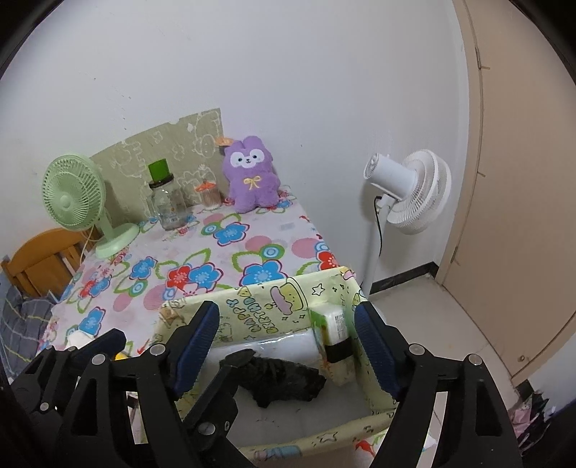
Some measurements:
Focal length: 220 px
camera to the purple plush @ (252, 173) distance pls
1: 5.7 cm
2: 54.5 cm
3: 12.0 cm
4: 25.6 cm
Answer: 2: 54.5 cm
The surface at (424, 258) or the yellow cartoon-print box @ (266, 306), farther from camera?
1: the yellow cartoon-print box @ (266, 306)
2: the surface at (424, 258)
Answer: 2: the surface at (424, 258)
Which of the white standing fan @ (407, 194) or the white tissue pack @ (337, 335) is the shorter distance from the camera?
1: the white standing fan
2: the white tissue pack
Answer: 2: the white tissue pack
distance camera the surface at (254, 254)
1: 41.7 cm
2: 26.6 cm
Answer: 1: 41.7 cm
Determine the distance from the yellow cartoon-print box @ (266, 306) to the white tissue pack @ (337, 335).
1: 7.9 cm
2: 12.2 cm
Answer: 1: 7.9 cm
closer to camera: the surface at (466, 227) or the surface at (250, 320)?
1: the surface at (250, 320)
2: the surface at (466, 227)
Answer: 1: the surface at (250, 320)
does the camera sit more than 100 cm from the surface at (205, 218)
1: No
2: Yes
Answer: 1: No
What's the camera depth reading for the surface at (394, 332)?
1: 8.1 cm
2: 15.3 cm
3: 4.3 cm
4: 28.8 cm
Answer: 1: 8.1 cm
